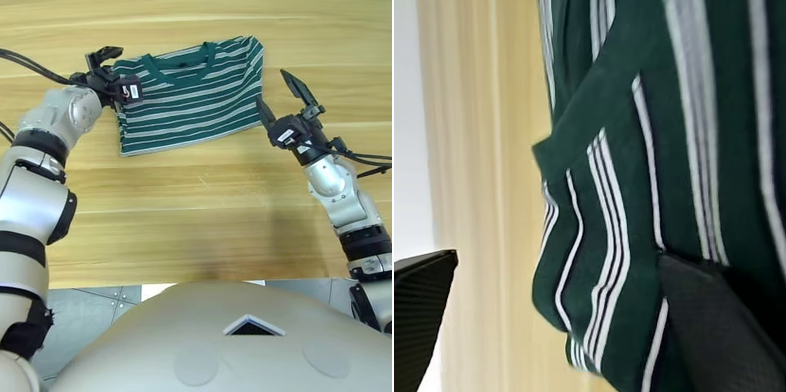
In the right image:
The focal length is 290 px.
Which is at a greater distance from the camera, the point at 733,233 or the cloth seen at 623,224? the cloth seen at 623,224
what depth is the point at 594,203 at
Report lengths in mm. 128 millimeters
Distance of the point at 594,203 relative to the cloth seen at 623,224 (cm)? 2.0 centimeters
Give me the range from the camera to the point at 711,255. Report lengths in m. 0.085 meters
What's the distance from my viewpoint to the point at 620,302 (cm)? 11.3 centimeters
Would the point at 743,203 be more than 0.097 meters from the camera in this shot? no
